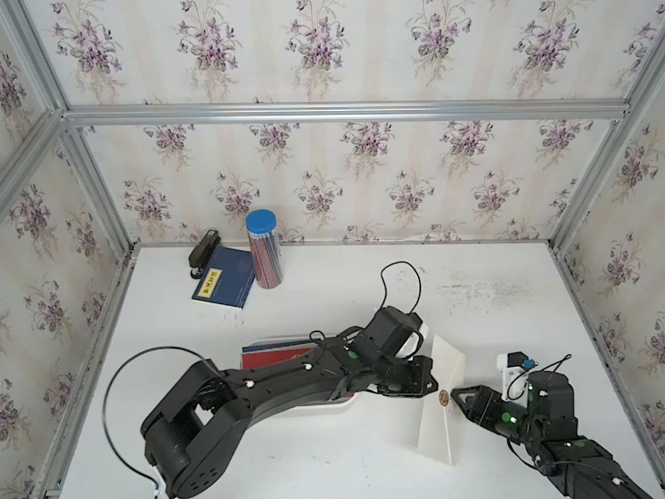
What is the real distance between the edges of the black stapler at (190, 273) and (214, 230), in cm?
14.3
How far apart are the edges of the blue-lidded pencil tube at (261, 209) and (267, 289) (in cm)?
20.5
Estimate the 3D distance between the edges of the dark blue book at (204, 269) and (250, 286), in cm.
13.1
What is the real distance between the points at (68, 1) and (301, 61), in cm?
42.9
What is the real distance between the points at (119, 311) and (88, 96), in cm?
48.4
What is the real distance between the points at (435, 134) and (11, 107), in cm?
85.7
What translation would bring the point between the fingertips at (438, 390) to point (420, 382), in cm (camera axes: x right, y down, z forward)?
-5.1, -3.4, -9.1
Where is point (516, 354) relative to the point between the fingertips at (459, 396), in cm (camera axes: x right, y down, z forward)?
8.1, -9.1, -6.9
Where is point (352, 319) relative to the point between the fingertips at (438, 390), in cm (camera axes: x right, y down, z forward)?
-16.8, -14.3, -19.9
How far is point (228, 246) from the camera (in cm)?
124.3
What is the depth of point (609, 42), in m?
0.892
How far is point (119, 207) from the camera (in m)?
1.171
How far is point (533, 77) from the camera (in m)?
0.949
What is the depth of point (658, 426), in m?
0.929
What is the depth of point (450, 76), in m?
0.945
